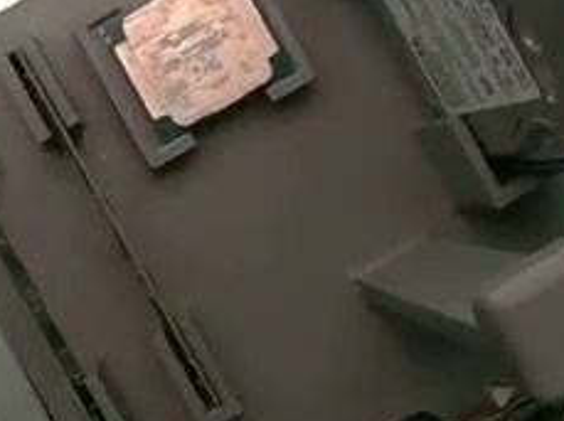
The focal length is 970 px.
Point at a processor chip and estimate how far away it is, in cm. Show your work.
Position in the image: (200, 45)
Endpoints: (134, 84), (260, 12)
Apparent size = sqrt((260 - 134)**2 + (84 - 12)**2) = 145 px
True size ~ 4.9 cm
Depth = focal length * true size / apparent size = 970 * 4.9 / 145 = 32.8 cm
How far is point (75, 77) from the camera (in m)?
0.340
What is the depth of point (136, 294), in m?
0.341
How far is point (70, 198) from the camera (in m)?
0.341
